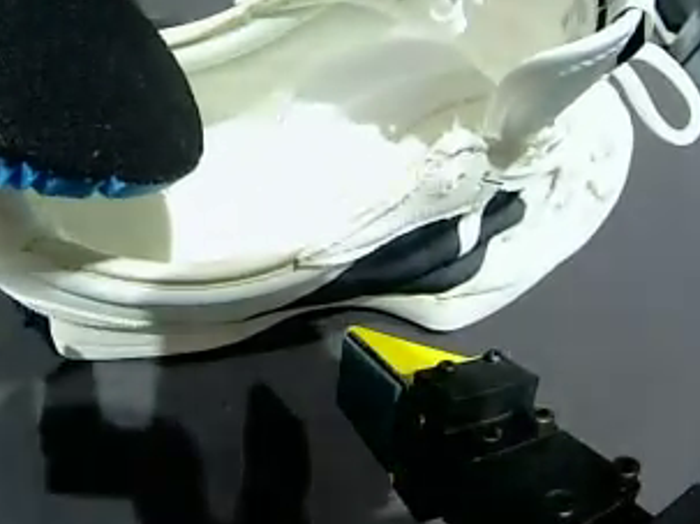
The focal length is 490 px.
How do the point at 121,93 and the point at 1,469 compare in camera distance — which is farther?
the point at 1,469

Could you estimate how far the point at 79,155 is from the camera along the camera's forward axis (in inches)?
2.41

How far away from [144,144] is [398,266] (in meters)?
0.079

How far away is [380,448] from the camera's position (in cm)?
10.2

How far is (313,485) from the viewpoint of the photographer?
0.598 ft

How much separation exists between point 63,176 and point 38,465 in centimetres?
15.3

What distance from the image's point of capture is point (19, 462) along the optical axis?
0.148 meters

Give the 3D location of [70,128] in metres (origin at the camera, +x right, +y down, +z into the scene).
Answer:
(-0.041, -0.019, 0.061)

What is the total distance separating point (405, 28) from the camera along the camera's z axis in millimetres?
141

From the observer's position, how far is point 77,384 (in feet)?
0.540

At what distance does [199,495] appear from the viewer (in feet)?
0.553

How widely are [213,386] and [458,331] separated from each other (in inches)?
4.21

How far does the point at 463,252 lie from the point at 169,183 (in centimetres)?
10.1

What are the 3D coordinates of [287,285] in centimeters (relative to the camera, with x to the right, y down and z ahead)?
(-1.4, 0.5, 11.3)

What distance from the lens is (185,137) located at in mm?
94

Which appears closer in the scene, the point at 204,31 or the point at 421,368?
the point at 421,368

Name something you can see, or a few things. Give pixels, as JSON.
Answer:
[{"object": "shoe", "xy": [389, 137]}]

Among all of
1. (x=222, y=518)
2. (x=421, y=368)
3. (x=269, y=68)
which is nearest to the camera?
(x=421, y=368)
